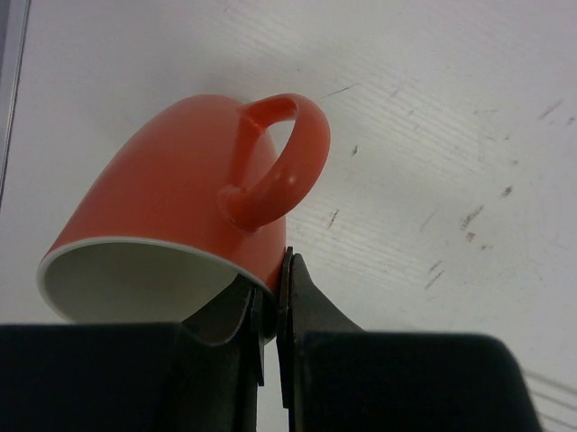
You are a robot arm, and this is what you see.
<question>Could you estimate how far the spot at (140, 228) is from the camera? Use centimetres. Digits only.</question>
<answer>10.2</answer>
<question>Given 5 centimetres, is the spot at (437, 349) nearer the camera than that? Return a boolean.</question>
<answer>True</answer>
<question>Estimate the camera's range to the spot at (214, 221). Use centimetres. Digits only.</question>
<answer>11.0</answer>
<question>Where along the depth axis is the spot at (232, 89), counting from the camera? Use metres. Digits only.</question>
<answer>0.209</answer>
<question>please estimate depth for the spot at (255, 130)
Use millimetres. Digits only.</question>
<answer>148</answer>
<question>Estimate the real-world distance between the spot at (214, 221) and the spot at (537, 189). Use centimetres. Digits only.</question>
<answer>22.5</answer>
